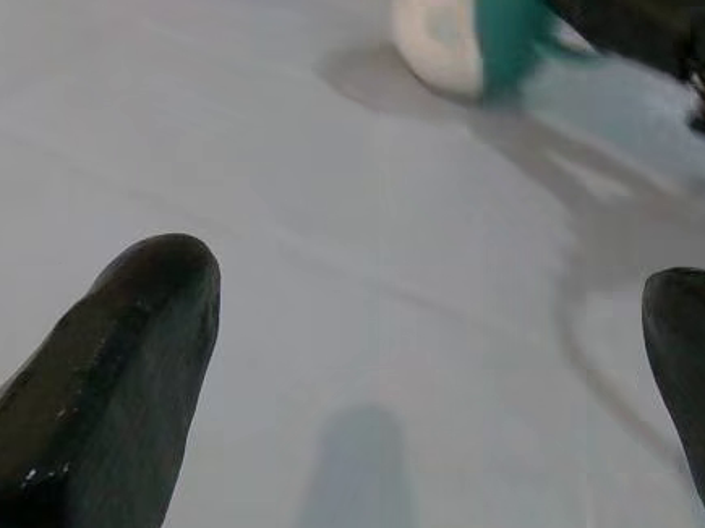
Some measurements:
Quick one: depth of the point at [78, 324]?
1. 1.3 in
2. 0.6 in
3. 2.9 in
3

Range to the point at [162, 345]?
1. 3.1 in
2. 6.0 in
1

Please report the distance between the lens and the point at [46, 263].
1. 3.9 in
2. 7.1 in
2

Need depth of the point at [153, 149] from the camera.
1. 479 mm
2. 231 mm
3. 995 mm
2

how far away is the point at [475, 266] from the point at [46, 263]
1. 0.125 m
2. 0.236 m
1

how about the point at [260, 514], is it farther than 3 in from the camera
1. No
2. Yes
2

